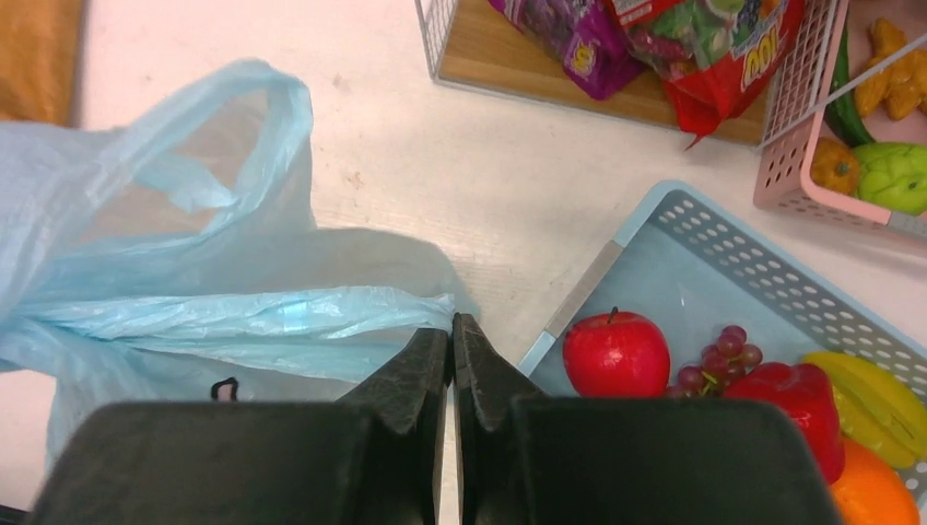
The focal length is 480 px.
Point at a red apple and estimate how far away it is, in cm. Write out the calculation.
Position in the image: (615, 352)
Opposite edges: (563, 351), (669, 353)
Size in the image = √((669 - 563)² + (353 - 351)²) = 106 px
Real size ≈ 7.6 cm
Distance = focal length × real size / size in the image = 480 × 7.6 / 106 = 34.4 cm
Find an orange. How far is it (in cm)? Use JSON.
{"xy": [876, 499], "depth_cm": 30.8}
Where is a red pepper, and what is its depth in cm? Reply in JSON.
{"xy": [793, 396], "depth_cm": 31.2}
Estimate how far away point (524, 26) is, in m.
0.418
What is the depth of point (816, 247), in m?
0.408
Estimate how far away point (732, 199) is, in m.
0.417
